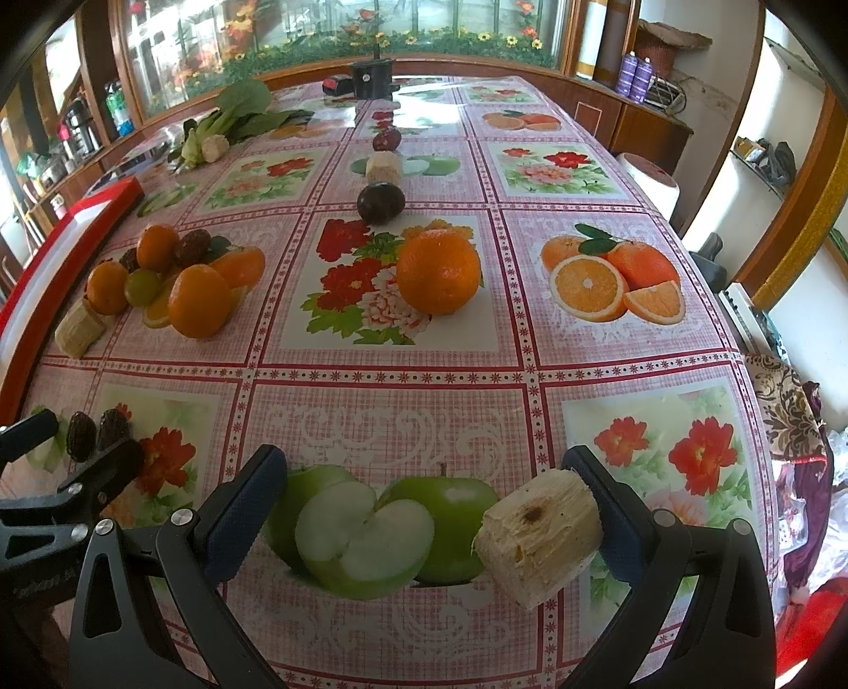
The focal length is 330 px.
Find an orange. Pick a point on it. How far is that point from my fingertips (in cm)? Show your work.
Where the fingertips would meet: pixel (424, 443), depth ≈ 12.9 cm
Orange: pixel (439, 271), depth ≈ 12.6 cm
Ahead = object depth − fingertip depth = 12.6 − 12.9 = -0.3 cm
Right of the fingertips ≈ 0.6 cm
Down from the fingertips ≈ -6.9 cm
Straight-line distance = √(ahead² + right² + down²) = √((-0.3)² + 0.6² + (-6.9)²) = 6.9 cm
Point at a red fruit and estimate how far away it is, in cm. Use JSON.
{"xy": [386, 139], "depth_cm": 22.9}
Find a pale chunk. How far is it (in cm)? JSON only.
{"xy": [383, 167], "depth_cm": 18.4}
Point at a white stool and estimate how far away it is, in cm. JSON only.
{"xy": [650, 178], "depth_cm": 75.4}
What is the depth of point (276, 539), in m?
0.095
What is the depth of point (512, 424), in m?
0.118
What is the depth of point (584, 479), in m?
0.088
